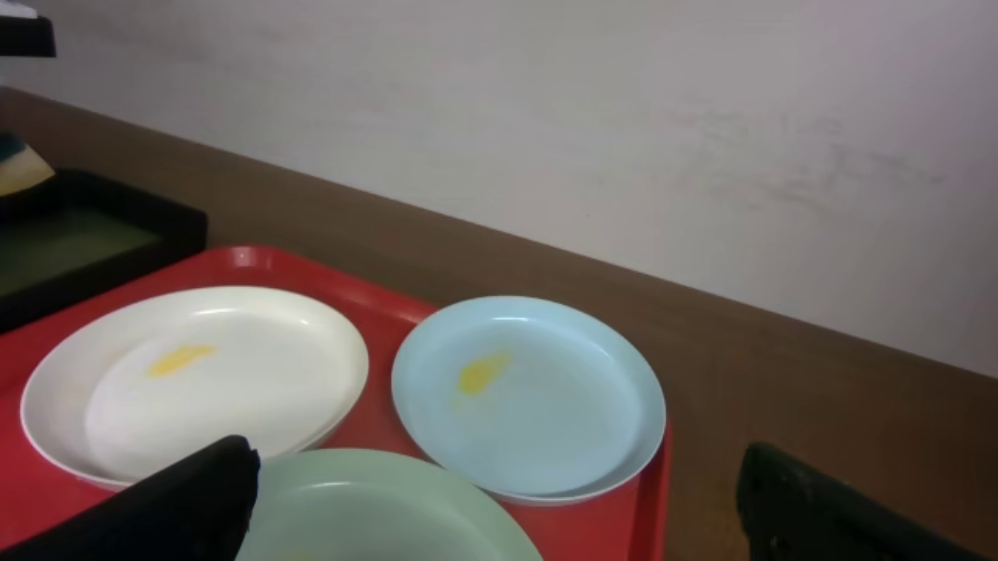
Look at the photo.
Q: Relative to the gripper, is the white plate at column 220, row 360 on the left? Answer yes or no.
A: yes
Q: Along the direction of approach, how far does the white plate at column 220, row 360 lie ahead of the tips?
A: 0.219 meters
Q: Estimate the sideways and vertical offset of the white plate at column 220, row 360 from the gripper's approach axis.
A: 0.191 meters to the left, 0.125 meters down
